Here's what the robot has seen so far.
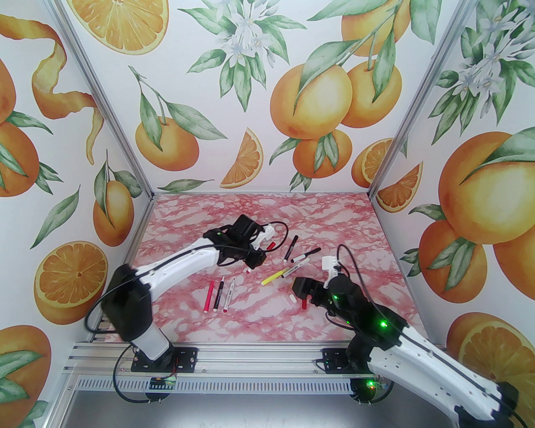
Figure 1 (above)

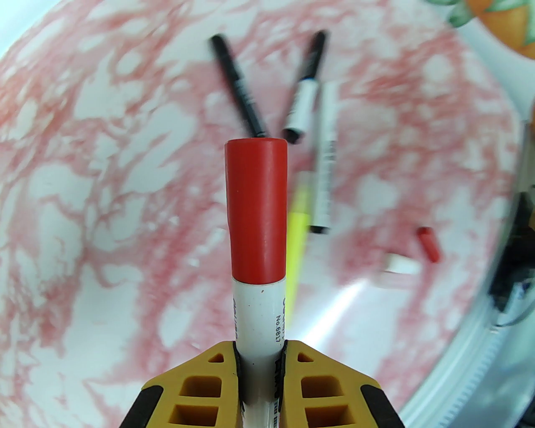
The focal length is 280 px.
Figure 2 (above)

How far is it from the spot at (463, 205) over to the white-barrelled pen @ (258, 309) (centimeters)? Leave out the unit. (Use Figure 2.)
31.7
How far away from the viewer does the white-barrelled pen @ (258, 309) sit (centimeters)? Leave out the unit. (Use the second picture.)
7.4
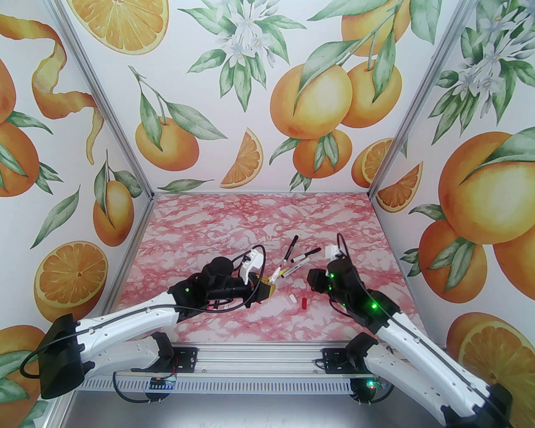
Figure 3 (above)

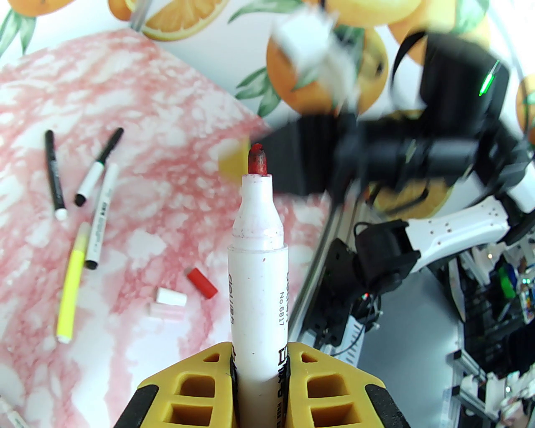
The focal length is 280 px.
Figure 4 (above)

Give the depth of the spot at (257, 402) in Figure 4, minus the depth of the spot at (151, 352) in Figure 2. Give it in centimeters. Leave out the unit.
-13.5
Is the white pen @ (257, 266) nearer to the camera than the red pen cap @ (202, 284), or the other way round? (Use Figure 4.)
white pen
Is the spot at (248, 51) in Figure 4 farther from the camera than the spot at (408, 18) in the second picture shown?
Yes.
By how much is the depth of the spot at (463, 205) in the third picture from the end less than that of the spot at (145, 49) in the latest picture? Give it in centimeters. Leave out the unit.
27.0
